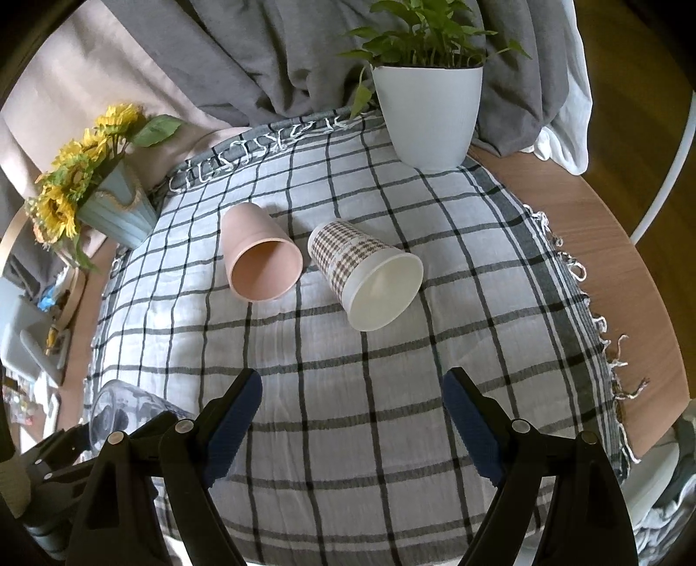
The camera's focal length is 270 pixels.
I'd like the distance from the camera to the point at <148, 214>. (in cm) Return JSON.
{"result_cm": 40.1}
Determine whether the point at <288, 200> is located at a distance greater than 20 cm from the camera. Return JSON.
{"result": true}
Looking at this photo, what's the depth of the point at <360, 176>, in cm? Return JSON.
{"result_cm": 34.8}
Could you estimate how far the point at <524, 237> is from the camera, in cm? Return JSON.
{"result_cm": 25.0}
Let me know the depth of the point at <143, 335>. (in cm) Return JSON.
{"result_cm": 28.9}
